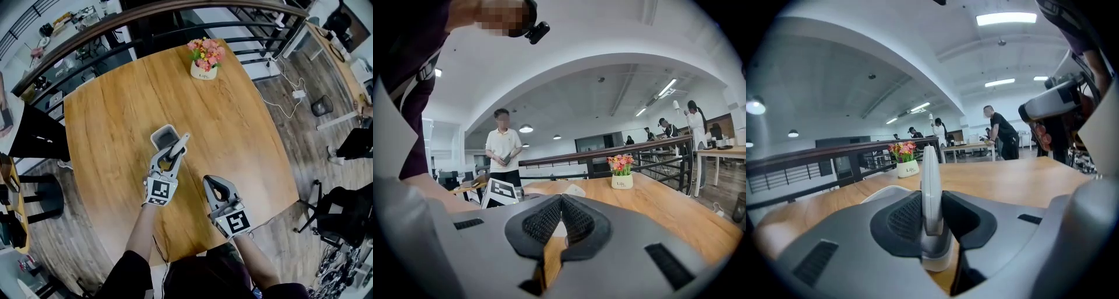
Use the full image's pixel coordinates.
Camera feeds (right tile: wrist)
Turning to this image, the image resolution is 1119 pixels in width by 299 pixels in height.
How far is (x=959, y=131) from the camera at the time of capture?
5.310m

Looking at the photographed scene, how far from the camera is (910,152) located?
445mm

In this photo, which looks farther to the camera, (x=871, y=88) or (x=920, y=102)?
(x=920, y=102)

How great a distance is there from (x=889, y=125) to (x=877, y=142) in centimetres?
614.6

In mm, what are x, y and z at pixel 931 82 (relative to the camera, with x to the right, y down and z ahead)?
(-9, -1448, 1666)

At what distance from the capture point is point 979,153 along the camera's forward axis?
4.194 metres

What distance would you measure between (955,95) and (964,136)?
251.9cm

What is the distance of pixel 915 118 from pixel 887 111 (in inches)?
75.17

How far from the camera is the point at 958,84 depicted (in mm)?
3686

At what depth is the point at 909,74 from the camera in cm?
131.1

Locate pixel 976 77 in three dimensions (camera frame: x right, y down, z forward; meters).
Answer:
(2.071, -3.295, 3.190)

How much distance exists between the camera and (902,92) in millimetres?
3589

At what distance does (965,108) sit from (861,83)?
17.223 feet

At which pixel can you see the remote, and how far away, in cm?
(931,187), 9.5 cm

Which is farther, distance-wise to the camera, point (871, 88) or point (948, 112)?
point (948, 112)

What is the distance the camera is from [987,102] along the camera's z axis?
13.656 ft

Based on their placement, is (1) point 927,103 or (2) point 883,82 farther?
(1) point 927,103

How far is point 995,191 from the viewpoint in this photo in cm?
21.1
